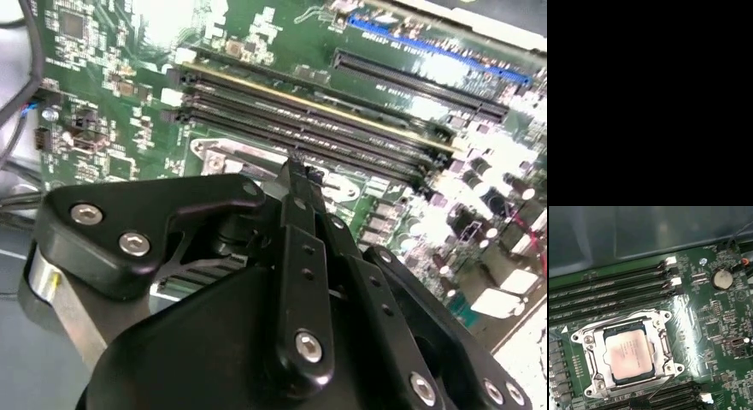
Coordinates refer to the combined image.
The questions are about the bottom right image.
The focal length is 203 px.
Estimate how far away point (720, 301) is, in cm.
21.3
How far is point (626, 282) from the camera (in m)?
0.202
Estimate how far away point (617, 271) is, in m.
0.203
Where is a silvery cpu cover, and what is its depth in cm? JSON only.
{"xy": [600, 370], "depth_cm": 19.5}
